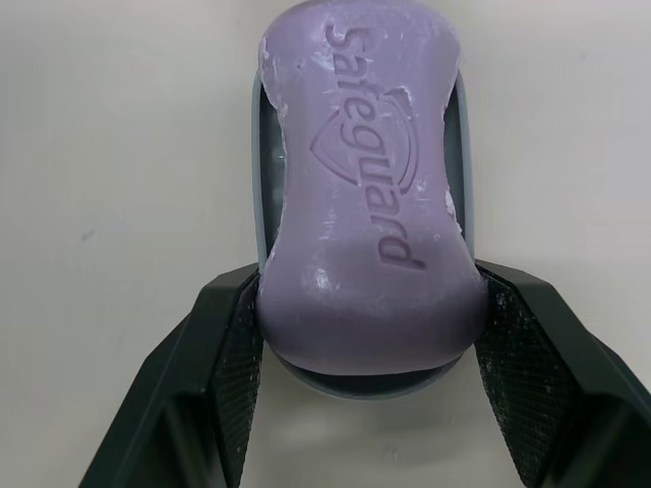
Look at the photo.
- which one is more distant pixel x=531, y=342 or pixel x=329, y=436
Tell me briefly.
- Farther: pixel x=329, y=436
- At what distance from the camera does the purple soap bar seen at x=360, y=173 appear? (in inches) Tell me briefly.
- I'd say 3.1 in.
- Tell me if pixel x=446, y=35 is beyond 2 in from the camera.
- Yep
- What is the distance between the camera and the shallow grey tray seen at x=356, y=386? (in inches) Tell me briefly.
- It's 3.4 in away.
